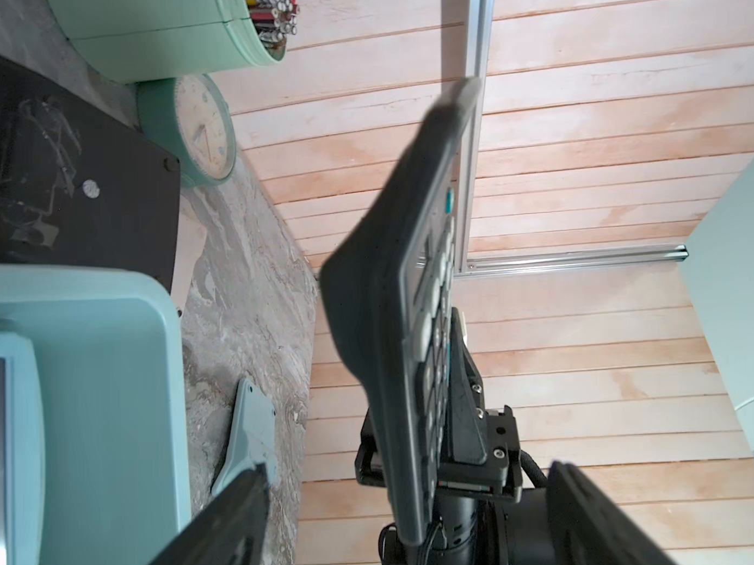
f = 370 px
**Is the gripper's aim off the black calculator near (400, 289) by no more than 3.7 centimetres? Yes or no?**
No

